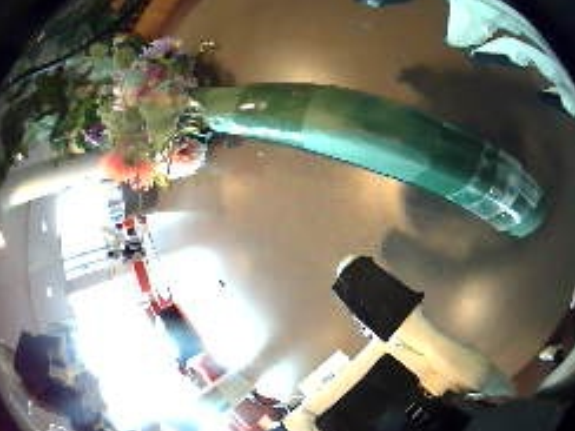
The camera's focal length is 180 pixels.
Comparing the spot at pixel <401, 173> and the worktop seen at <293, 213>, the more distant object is the worktop seen at <293, 213>.
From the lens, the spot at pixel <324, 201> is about 5.3 in away.
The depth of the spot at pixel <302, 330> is 6.5 in.
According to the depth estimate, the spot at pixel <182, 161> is 7.5 in from the camera.
